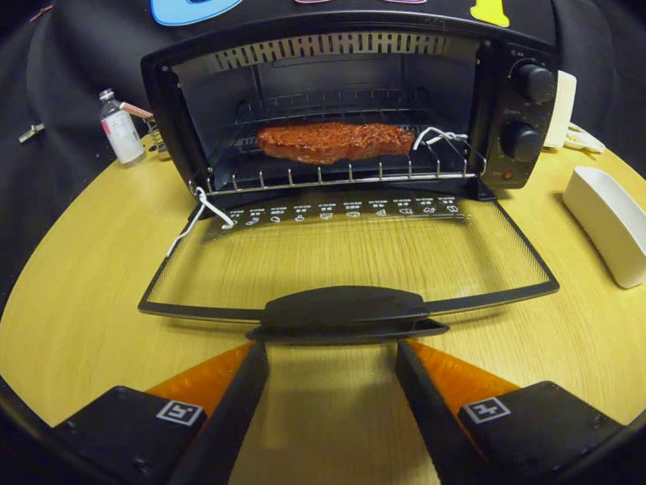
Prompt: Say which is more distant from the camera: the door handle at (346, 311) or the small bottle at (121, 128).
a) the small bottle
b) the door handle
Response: a)

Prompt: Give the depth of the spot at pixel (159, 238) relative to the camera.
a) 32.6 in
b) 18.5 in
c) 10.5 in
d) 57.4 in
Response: c)

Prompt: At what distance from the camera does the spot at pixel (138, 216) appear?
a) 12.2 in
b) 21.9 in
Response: a)

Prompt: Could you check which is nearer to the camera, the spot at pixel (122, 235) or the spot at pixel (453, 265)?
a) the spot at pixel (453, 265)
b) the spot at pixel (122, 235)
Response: a)

